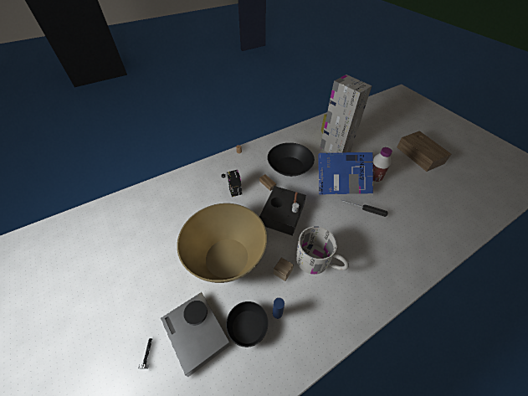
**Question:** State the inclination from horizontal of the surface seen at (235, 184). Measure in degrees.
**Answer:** 89

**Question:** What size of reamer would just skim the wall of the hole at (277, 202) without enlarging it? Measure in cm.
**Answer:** 4

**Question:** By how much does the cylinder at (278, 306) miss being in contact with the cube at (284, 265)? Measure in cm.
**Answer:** 7

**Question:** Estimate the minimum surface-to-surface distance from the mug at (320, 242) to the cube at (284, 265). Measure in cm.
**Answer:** 2

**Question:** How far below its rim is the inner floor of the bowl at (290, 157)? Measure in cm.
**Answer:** 4

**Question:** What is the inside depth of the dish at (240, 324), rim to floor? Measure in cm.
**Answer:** 3

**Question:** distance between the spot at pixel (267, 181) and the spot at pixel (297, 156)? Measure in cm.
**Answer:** 16

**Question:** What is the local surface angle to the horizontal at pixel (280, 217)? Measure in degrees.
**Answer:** 1

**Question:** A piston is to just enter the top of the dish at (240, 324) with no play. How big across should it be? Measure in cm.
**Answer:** 9

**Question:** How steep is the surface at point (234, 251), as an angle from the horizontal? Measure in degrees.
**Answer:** 0

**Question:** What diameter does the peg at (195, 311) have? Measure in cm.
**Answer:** 5

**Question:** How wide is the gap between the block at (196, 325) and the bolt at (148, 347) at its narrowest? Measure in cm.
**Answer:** 3

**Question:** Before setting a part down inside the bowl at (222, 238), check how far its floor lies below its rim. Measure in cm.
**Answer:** 10

